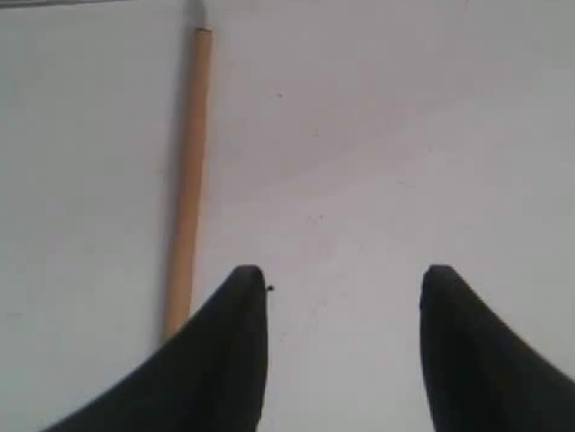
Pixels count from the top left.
Input: Current distance from fingertips to the chopstick seen at x=189, y=177? Roughly is fine.
Output: Close to 7 centimetres.
